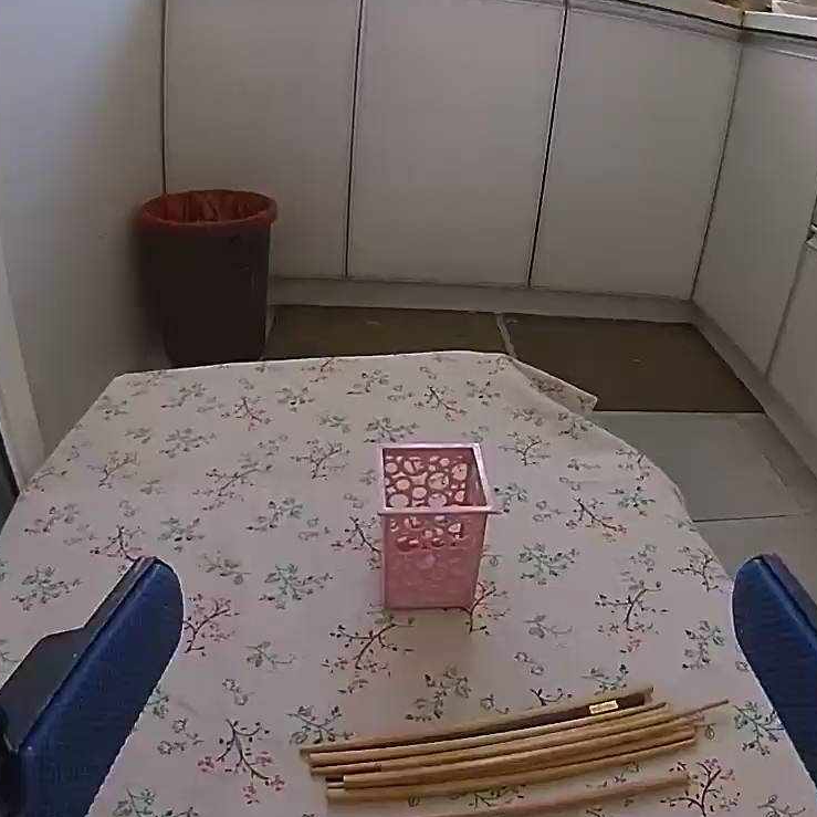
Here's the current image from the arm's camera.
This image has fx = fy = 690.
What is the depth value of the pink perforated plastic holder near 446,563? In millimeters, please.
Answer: 462 mm
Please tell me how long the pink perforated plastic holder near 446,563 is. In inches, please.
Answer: 4.8 in
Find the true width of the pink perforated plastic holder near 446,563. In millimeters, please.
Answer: 68 mm
